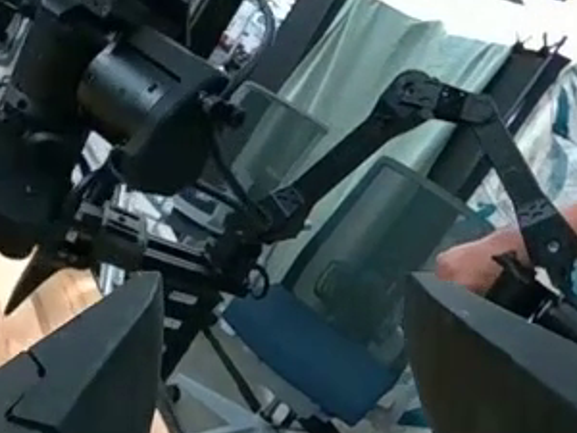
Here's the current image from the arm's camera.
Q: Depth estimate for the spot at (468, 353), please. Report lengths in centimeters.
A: 9
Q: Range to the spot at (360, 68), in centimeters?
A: 301
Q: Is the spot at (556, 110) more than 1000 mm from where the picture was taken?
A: Yes
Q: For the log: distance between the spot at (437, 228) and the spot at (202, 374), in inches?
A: 41
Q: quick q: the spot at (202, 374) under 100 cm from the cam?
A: No
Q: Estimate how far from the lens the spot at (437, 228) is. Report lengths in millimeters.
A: 2163
